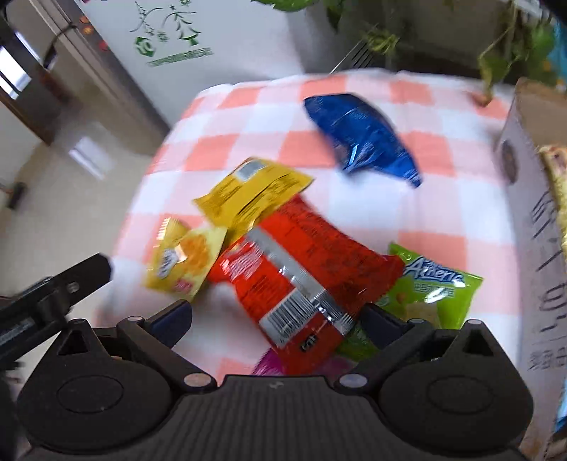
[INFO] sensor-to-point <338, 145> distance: 177 millimetres.
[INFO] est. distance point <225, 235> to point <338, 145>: 108 millimetres.
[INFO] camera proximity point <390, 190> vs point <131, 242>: Point <390, 190>.
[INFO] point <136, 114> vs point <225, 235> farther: Point <136, 114>.
